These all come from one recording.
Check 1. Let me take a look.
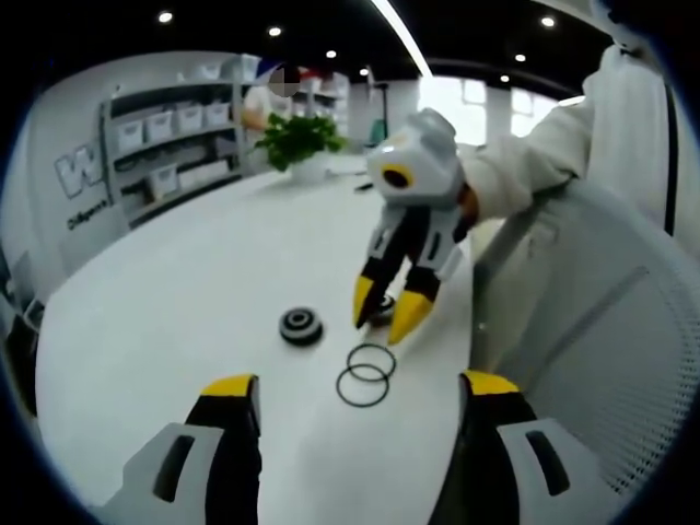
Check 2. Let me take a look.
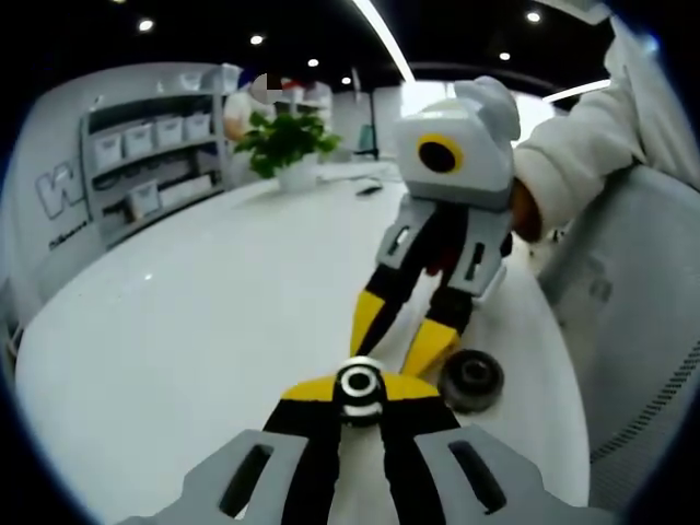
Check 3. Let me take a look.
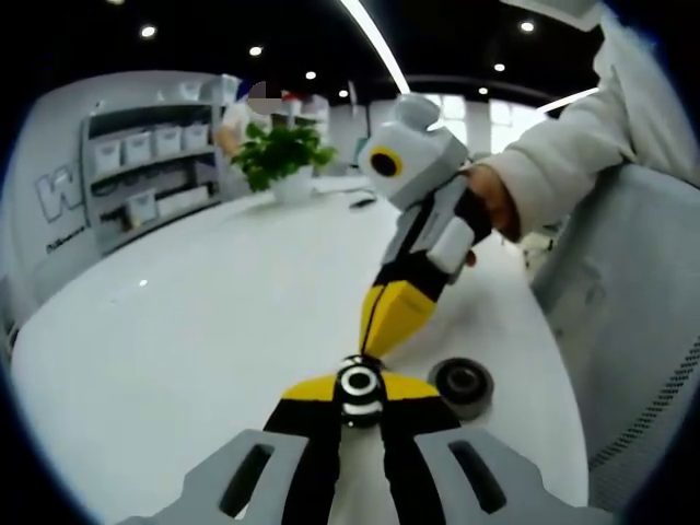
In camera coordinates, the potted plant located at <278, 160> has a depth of 0.65 m.
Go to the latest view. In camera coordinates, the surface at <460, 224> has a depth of 0.13 m.
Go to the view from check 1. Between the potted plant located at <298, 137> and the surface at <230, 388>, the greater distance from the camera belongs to the potted plant located at <298, 137>.
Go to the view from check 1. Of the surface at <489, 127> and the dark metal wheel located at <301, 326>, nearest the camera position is the dark metal wheel located at <301, 326>.
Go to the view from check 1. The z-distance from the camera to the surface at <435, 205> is 0.20 m.
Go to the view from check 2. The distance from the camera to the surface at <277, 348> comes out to 0.17 m.
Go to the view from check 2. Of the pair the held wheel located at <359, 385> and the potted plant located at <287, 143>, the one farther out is the potted plant.
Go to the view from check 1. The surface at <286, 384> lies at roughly 0.18 m from the camera.
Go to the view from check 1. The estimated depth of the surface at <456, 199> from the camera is 0.19 m.
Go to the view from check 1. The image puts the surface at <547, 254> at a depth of 0.20 m.
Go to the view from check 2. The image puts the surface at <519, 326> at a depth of 0.16 m.
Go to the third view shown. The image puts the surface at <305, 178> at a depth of 0.74 m.
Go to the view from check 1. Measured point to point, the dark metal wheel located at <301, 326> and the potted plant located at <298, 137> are 0.76 m apart.
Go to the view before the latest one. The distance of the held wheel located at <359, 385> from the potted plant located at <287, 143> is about 0.72 m.
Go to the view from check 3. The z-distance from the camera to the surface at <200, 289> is 0.26 m.
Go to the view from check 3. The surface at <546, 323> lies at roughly 0.16 m from the camera.
